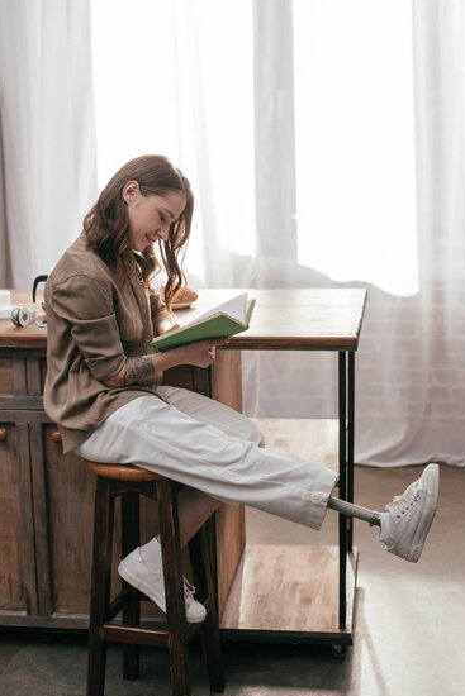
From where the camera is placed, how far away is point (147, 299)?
110 inches

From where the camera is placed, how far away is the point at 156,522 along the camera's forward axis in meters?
3.00

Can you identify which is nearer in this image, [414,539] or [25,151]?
[414,539]

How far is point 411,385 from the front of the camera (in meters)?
4.79

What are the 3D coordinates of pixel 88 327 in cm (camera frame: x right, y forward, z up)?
(-36, 247, 5)

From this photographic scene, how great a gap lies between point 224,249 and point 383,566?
1804 millimetres

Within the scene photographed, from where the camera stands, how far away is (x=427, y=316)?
185 inches

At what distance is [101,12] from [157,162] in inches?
94.8

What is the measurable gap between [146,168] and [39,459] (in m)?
0.95

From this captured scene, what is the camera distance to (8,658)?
3.05 m

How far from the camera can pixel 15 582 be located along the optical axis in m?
3.08

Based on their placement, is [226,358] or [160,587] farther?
[226,358]

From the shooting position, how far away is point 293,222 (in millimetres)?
4755

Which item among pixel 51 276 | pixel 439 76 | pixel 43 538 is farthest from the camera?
pixel 439 76

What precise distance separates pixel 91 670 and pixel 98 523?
0.40 meters

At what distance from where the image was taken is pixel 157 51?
15.3 ft

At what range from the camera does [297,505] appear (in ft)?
8.11

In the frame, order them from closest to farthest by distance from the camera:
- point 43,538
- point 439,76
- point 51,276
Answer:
point 51,276, point 43,538, point 439,76

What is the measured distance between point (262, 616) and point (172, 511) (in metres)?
0.73

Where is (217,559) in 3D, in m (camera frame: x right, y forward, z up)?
(-0.05, 3.01, -0.64)

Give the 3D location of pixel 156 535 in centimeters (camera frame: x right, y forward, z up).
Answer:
(-22, 285, -53)

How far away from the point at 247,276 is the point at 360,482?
3.68ft

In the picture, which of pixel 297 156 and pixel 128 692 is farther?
pixel 297 156
